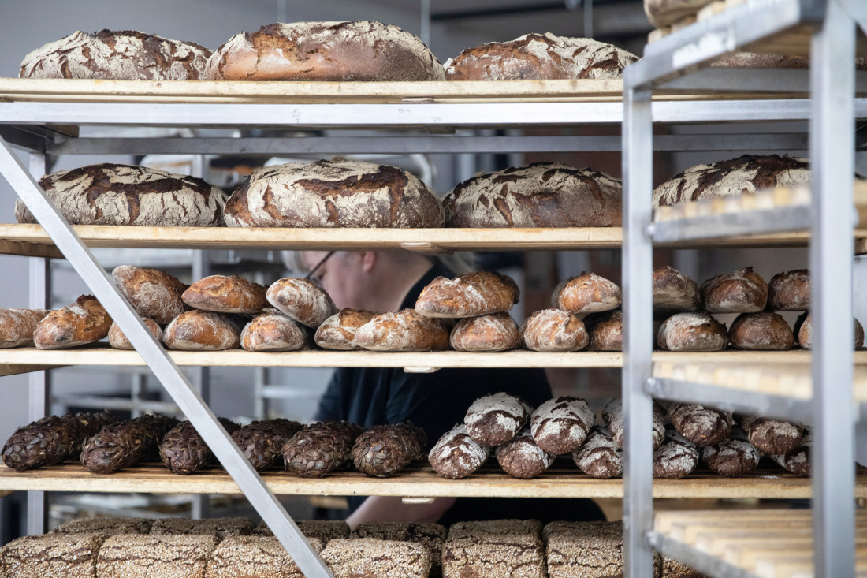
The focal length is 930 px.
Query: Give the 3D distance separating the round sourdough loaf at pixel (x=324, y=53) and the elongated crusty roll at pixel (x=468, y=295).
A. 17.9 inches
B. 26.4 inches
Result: A
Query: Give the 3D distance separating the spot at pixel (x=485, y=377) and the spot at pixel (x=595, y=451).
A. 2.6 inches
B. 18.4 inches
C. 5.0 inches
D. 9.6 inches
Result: B
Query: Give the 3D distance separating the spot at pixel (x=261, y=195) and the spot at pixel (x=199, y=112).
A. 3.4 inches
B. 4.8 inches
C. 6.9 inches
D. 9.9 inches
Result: C
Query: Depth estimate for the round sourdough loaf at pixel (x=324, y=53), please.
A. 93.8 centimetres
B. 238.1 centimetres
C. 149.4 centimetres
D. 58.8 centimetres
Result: C
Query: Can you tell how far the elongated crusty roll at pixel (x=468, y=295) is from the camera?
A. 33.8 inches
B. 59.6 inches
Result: B
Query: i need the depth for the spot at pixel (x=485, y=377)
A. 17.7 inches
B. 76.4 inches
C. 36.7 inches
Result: B
